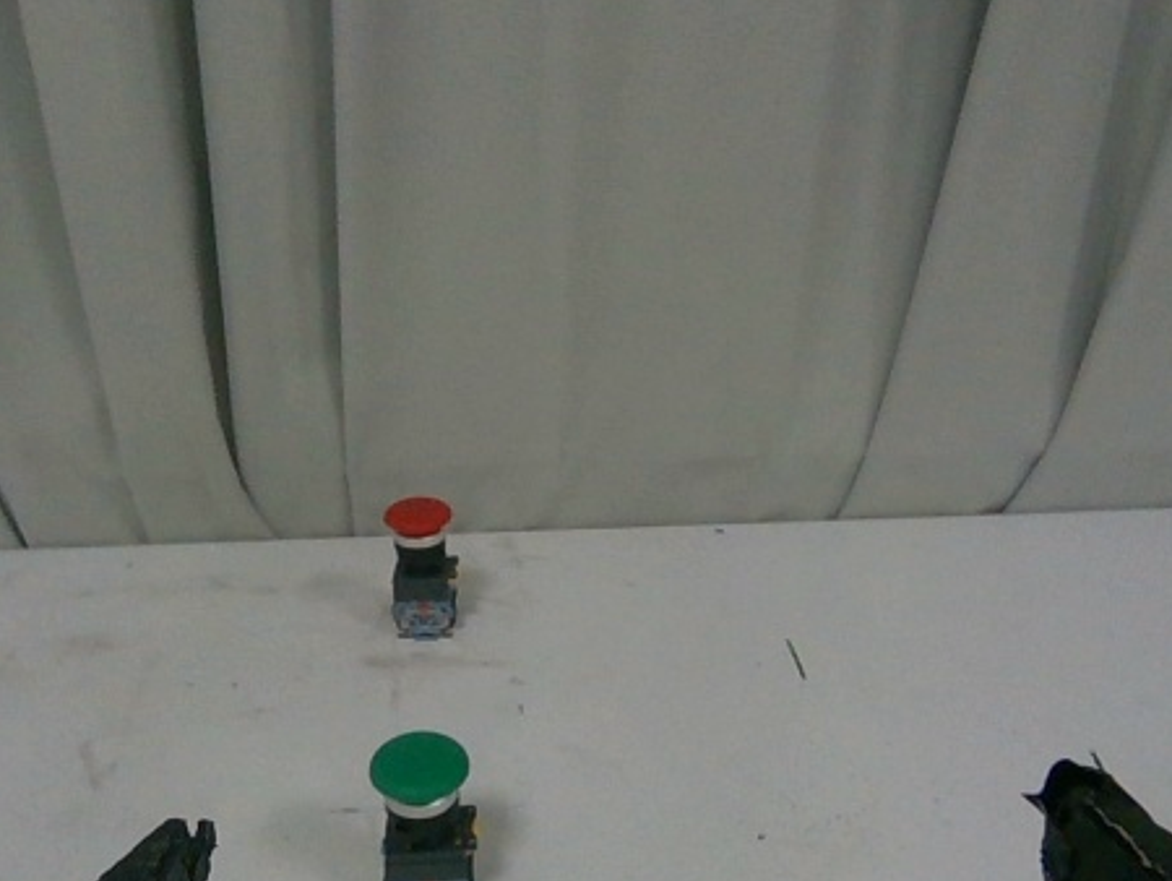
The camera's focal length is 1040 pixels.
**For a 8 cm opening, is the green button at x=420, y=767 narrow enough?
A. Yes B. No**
A

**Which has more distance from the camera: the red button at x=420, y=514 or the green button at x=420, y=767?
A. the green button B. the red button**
B

